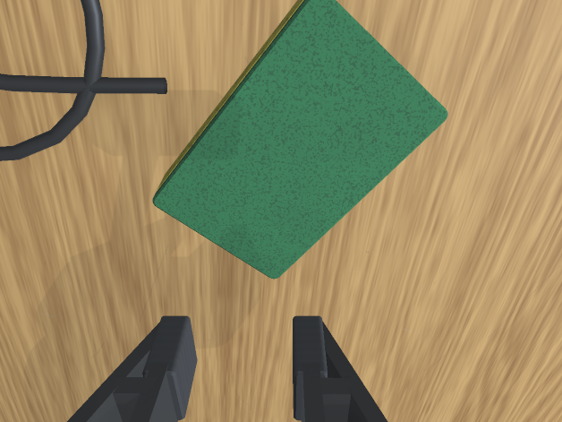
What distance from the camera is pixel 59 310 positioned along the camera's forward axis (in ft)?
0.84

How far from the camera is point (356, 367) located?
28.9cm

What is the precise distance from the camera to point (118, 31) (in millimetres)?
175

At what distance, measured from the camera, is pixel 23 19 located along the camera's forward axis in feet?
0.56

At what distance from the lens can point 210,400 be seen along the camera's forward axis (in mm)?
305

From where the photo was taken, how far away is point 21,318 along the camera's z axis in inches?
10.18

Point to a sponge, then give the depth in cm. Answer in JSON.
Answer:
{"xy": [298, 139], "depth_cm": 17.3}

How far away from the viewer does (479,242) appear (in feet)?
0.77

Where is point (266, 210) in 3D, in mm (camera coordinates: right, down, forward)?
(-7, 0, 190)

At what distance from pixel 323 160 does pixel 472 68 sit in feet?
0.26

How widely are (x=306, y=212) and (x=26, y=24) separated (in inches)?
5.62

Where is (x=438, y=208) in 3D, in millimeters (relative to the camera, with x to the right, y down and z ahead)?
(84, -1, 223)

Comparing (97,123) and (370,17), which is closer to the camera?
(370,17)

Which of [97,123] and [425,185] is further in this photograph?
[425,185]

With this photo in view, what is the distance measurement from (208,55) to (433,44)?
0.10 metres

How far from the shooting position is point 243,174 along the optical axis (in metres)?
0.18

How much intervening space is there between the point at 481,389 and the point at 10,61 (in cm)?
35.1
